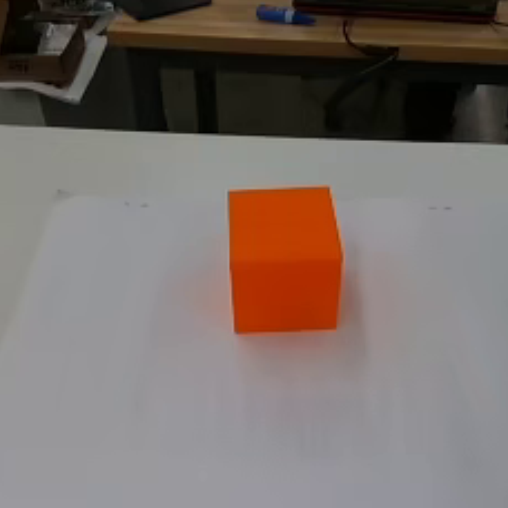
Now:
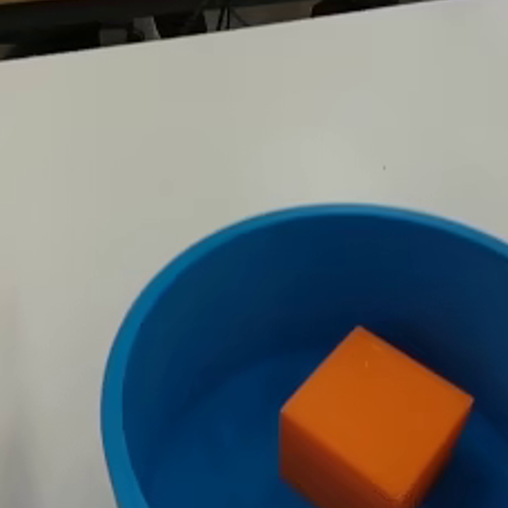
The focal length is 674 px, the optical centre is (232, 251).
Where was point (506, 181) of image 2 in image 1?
out of view
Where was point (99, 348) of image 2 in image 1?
out of view
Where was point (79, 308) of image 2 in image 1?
out of view
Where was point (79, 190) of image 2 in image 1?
out of view
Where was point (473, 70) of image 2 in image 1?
out of view
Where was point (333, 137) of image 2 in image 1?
out of view
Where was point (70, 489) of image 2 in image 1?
out of view
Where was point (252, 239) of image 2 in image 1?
out of view
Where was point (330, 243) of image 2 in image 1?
out of view
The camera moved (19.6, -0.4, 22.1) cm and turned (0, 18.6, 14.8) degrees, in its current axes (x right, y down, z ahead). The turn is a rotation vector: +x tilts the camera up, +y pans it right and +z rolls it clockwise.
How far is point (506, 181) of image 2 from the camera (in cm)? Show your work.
Match in image 1: out of view, so can't triangulate
Estimated depth ≈ 43.7 cm
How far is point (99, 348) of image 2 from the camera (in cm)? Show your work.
Match in image 1: out of view, so can't triangulate
Estimated depth ≈ 34.1 cm
